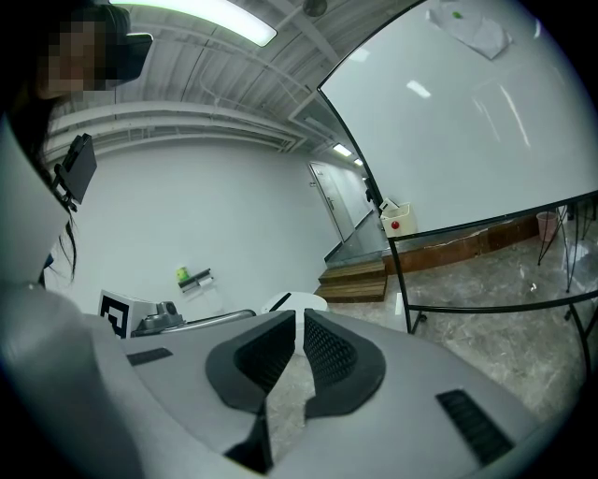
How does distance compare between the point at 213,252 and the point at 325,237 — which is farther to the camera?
the point at 325,237

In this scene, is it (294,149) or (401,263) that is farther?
(294,149)

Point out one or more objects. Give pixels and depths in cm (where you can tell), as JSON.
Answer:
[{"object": "large whiteboard", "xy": [467, 123]}, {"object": "small wall shelf", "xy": [193, 279], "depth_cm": 102.8}]

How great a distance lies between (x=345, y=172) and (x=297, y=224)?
4.289 m

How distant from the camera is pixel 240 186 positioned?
5.576 ft

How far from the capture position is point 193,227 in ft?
3.881

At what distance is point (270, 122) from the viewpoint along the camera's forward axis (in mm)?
1672

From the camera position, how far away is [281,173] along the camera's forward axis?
93.79 inches

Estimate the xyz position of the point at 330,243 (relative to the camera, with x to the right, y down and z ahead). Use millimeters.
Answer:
(611, 85, 2886)

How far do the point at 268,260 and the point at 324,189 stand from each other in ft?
8.136

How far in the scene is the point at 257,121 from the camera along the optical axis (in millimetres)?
1513

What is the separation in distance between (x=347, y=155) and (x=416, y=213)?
194.85 inches

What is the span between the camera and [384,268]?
164.6 centimetres

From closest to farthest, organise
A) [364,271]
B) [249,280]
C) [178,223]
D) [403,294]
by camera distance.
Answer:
[403,294], [178,223], [249,280], [364,271]

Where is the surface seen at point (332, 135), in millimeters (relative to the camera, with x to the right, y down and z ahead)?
(753, -2505, 2904)

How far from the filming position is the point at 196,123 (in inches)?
42.08

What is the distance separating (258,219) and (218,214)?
0.514 m

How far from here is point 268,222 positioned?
6.195ft
